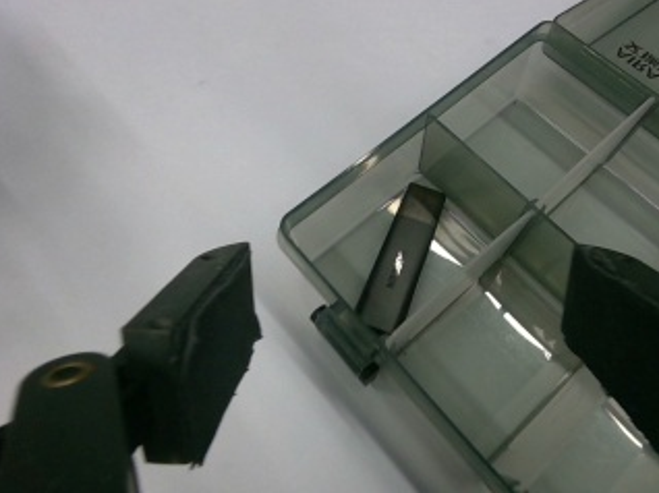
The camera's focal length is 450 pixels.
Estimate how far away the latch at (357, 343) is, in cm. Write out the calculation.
Actual size ≈ 2.3 cm
Opposite edges: (326, 306), (376, 366)
Size in pixels = √((376 - 326)² + (366 - 306)²) = 78 px
Depth = focal length · actual size / size in pixels = 450 · 2.3 / 78 = 13.3 cm
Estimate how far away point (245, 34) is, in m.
0.222
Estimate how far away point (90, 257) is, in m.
0.177
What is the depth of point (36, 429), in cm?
5.1
